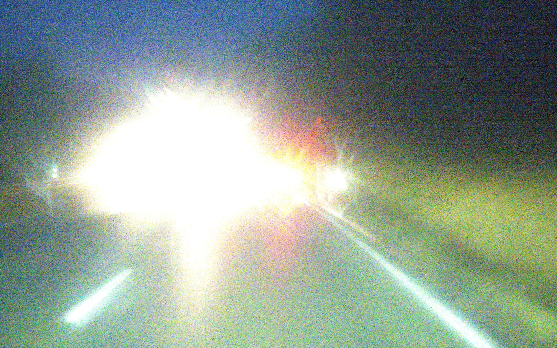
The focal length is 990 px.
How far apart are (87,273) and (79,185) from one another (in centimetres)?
1860

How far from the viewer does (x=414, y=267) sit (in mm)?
12604

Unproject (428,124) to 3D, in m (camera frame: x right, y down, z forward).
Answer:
(5.91, -1.79, 38.74)

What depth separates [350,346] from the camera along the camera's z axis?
816cm

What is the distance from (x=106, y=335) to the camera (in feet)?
27.1

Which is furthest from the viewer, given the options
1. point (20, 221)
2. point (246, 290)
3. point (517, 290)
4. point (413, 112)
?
point (413, 112)

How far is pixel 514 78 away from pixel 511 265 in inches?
619

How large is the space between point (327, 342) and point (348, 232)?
12.1 meters

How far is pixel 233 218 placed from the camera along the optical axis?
990 inches

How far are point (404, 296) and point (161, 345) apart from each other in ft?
12.6

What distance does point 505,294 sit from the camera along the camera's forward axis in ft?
32.1

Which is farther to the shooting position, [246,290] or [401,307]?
[246,290]

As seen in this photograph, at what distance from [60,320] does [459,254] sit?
7.14 metres

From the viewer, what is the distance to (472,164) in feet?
85.4

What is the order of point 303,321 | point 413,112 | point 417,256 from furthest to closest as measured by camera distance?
point 413,112 → point 417,256 → point 303,321

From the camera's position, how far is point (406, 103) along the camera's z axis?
148 feet

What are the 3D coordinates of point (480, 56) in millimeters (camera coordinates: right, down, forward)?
(6234, -3468, 30426)

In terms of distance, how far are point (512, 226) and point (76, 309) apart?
8.05m

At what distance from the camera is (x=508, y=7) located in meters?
26.1

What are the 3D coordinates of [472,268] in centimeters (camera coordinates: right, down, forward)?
(241, 120, 1228)

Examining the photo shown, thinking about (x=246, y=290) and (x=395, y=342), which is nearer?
(x=395, y=342)

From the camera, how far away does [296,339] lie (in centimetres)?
825

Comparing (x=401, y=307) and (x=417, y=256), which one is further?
(x=417, y=256)
